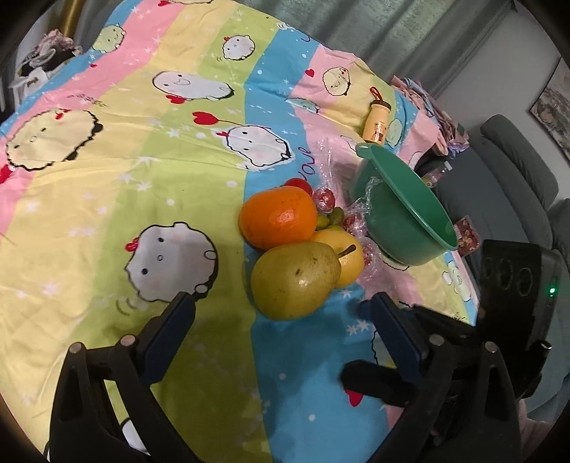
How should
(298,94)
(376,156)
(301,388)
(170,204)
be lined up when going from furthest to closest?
(298,94), (376,156), (170,204), (301,388)

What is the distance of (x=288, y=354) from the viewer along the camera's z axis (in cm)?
14.4

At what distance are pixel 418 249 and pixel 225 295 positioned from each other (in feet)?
0.745

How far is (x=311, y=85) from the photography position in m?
0.473

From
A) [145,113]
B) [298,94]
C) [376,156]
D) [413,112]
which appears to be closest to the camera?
[145,113]

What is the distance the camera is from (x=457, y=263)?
0.500m

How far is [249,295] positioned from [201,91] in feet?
1.202

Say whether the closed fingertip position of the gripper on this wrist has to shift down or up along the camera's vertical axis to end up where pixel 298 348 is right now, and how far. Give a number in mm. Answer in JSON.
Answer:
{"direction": "down", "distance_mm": 54}

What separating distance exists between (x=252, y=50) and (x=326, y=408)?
2.101ft

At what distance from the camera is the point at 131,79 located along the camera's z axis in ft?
0.803

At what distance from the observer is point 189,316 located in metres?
0.099

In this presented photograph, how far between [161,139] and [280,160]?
0.161 metres

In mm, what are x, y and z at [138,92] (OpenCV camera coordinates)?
(-235, -225, 235)

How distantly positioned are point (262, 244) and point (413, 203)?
1.107 feet

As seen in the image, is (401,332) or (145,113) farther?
(145,113)

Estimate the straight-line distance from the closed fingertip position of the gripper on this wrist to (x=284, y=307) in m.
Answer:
0.013

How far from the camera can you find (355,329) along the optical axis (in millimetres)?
181

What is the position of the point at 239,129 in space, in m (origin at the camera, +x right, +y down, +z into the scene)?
(-0.069, -0.154, 0.293)

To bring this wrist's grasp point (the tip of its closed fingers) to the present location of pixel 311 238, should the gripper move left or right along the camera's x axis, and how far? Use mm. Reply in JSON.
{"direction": "right", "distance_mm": 22}

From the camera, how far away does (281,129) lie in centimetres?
35.3

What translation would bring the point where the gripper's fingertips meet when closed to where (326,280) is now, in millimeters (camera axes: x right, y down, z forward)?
(26, -4, 6)

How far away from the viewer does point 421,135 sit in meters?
0.653

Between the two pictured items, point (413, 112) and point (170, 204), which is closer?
point (170, 204)

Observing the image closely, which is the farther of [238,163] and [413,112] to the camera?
[413,112]

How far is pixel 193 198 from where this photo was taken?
7.45 inches

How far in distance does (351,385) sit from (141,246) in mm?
165

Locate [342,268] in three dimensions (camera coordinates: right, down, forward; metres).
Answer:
(0.047, 0.029, 0.174)
